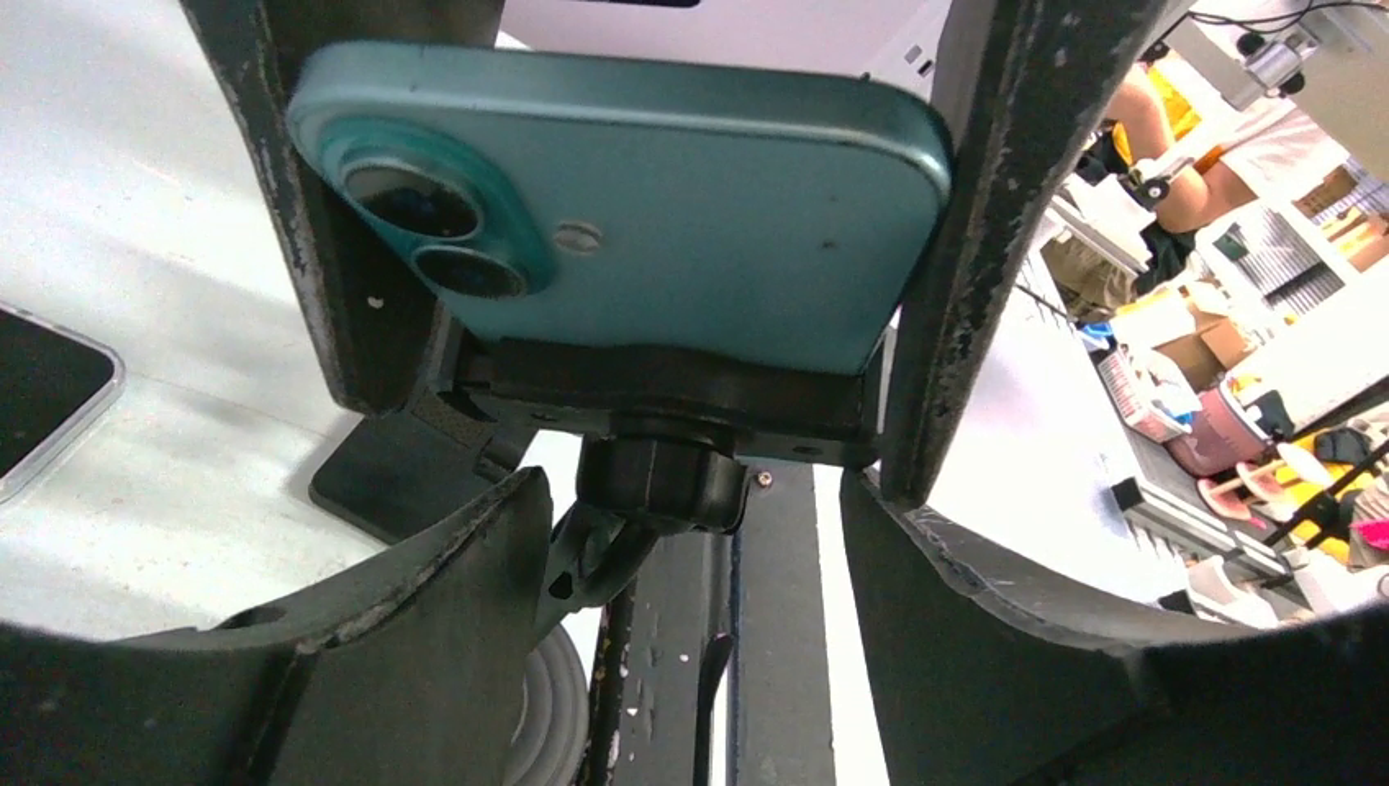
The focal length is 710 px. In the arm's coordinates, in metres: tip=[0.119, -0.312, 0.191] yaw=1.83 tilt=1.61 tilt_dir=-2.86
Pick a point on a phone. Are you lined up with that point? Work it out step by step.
Phone: at (624, 203)
Going straight down, the gripper lands at: (447, 722)
Gap right in the picture ≈ -0.045 m (measured parallel to the ground, though from here the point appears right of the landing spot)
Gap up in the picture ≈ -0.019 m (measured parallel to the ground, though from here the point appears above the landing spot)
Picture right, in the arm's axes = (cos(yaw), sin(yaw)) = (cos(1.83), sin(1.83)) = (-0.256, 0.967)
Picture up, in the arm's axes = (-sin(yaw), cos(yaw)) = (-0.967, -0.256)
Move = gap right × picture right + gap up × picture up = -0.045 × (-0.256, 0.967) + (-0.019) × (-0.967, -0.256) = (0.030, -0.039) m
Goal = tip + move = (0.119, -0.312) + (0.030, -0.039) = (0.149, -0.351) m
Length of the move = √(0.030² + (-0.039)²) = 0.049 m
Lined up (within 0.02 m)? 0.049 ≥ 0.02, so no
